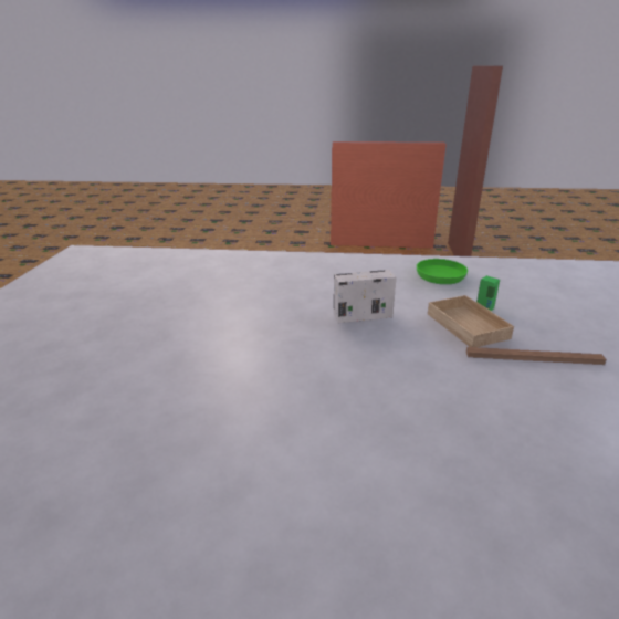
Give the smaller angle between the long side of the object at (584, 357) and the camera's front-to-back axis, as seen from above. around 83°
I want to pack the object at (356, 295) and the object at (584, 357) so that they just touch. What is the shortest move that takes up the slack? around 15.6 cm
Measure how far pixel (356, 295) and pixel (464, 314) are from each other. around 21.6 cm
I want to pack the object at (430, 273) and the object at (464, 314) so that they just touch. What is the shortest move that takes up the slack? around 9.5 cm
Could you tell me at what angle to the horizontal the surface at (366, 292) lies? around 90°
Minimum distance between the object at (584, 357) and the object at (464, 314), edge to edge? around 1.1 cm
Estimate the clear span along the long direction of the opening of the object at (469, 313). around 12.6 cm
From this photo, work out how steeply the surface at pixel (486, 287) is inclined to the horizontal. around 90°
